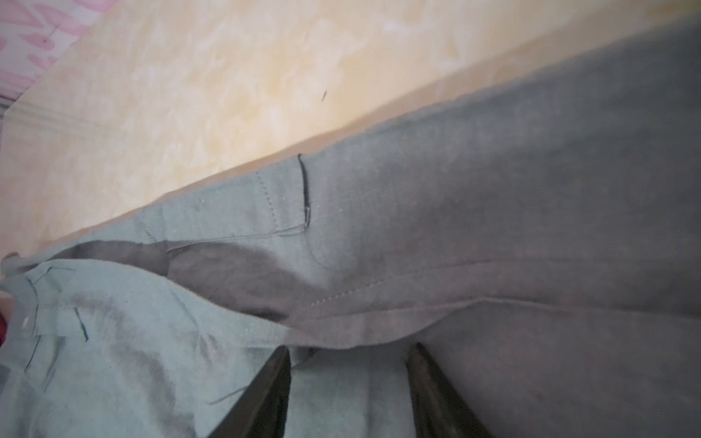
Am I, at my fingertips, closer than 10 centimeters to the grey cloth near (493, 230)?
Yes.

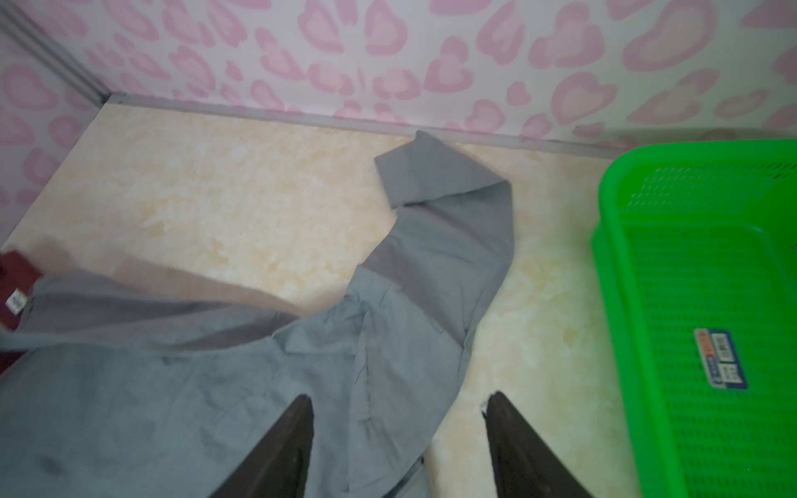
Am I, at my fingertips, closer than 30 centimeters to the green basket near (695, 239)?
No.

